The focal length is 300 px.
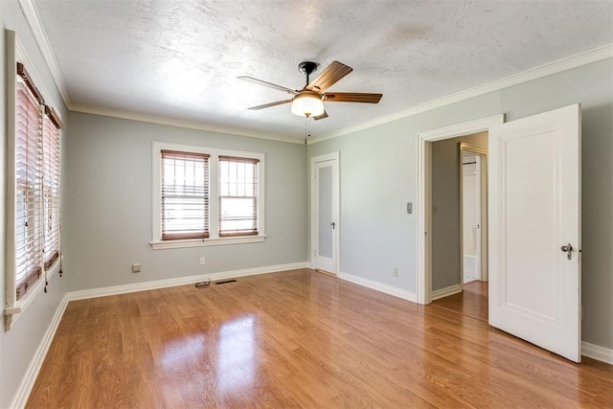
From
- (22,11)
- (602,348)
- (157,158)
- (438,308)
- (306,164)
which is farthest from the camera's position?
(306,164)

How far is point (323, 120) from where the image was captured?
453 cm

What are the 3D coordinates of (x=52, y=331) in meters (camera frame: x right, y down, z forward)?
(-2.43, 1.22, 2.86)

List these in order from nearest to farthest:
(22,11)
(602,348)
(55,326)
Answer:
1. (22,11)
2. (602,348)
3. (55,326)

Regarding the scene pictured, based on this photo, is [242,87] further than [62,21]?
Yes

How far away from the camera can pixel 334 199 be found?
5.28m

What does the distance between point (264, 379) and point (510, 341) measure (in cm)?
227

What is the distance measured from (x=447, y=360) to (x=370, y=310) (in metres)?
1.22

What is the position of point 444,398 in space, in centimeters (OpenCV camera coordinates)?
(90, 127, 196)

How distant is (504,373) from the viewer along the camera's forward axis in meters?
2.26

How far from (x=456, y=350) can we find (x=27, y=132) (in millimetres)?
3676

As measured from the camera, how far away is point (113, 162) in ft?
13.6

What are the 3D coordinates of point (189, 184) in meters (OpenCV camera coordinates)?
(-1.84, -0.32, 4.71)

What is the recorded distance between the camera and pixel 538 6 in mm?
1943

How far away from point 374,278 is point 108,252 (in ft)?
12.4

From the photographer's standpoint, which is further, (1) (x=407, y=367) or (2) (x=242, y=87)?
(2) (x=242, y=87)

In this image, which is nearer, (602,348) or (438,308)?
(602,348)

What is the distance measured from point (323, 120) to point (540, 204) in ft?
9.53

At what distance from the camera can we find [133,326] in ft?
10.2

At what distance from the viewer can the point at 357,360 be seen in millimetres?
2451

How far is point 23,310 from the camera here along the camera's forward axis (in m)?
1.96

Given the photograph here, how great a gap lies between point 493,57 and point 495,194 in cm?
128

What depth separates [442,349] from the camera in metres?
2.63
